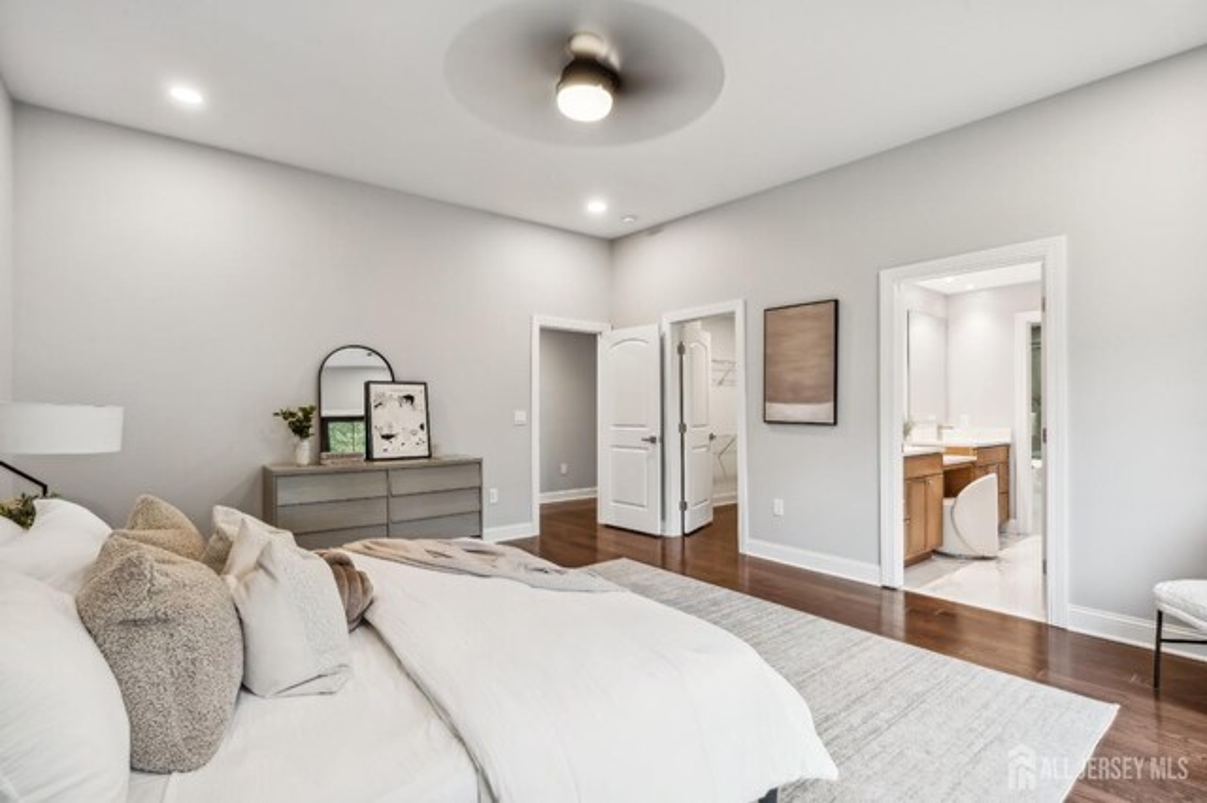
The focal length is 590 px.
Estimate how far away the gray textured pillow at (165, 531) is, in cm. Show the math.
Endpoints: (115, 530), (202, 557)
Physical size ≈ 29.7 cm
Size in pixels = √((202 - 115)² + (557 - 530)²) = 91 px
Distance = focal length × physical size / size in pixels = 590 × 29.7 / 91 = 192.6 cm
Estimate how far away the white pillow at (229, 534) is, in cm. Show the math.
Endpoints: (207, 542), (295, 543)
Physical size ≈ 27.4 cm
Size in pixels = √((295 - 207)² + (543 - 542)²) = 88 px
Distance = focal length × physical size / size in pixels = 590 × 27.4 / 88 = 183.7 cm
